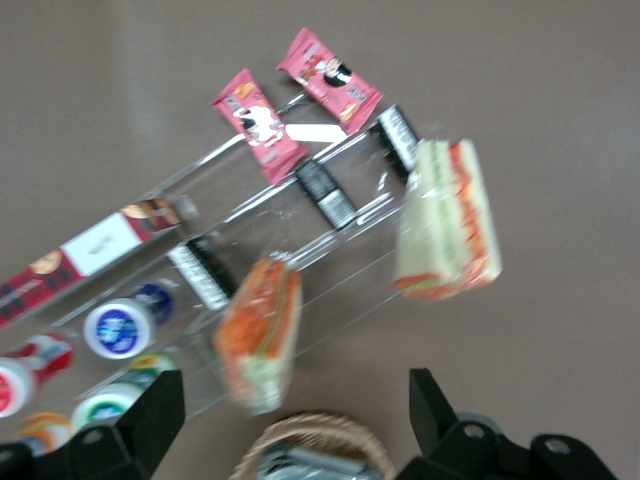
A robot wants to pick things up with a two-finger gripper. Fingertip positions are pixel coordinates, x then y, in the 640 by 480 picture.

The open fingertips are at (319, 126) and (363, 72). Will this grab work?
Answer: Yes

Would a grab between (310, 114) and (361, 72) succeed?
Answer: Yes

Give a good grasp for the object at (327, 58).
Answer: [[306, 110], [347, 61]]

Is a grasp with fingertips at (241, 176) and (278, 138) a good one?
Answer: No

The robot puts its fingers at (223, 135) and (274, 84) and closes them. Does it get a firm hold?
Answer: Yes

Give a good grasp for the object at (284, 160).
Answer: [[239, 145], [284, 110]]

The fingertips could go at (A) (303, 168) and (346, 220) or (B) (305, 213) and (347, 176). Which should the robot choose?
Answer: B

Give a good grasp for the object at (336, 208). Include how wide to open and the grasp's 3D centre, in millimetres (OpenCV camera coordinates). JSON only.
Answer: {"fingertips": [[305, 209], [346, 179]], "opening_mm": 52, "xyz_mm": [2, -48, 400]}

